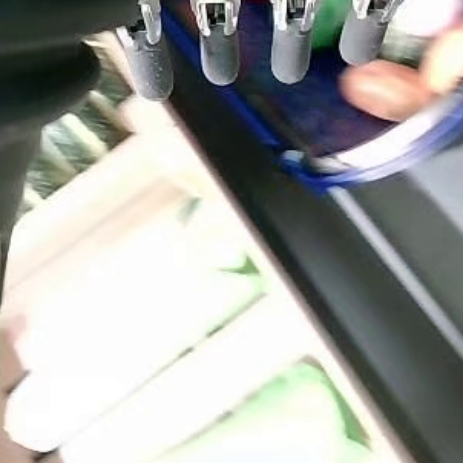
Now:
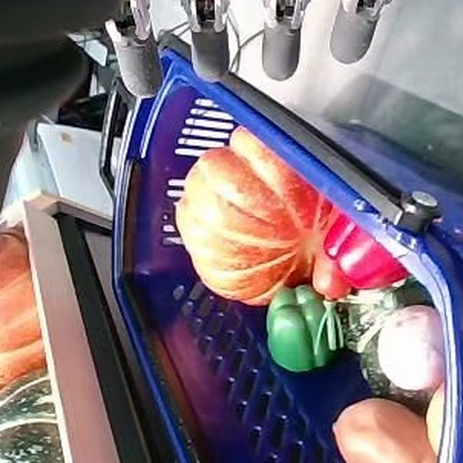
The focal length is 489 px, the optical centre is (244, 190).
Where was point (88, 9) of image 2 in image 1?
on the gripper
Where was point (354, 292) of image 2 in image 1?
out of view
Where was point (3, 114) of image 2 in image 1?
on the gripper
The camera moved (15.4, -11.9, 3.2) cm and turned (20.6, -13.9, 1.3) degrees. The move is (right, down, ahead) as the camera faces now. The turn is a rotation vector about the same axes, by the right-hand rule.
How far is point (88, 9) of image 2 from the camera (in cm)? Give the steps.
Match in image 1: it moves with the camera, so can't triangulate
Depth ≈ 6.6 cm
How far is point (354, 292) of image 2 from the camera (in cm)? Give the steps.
Match in image 1: out of view, so can't triangulate
Depth ≈ 51.3 cm
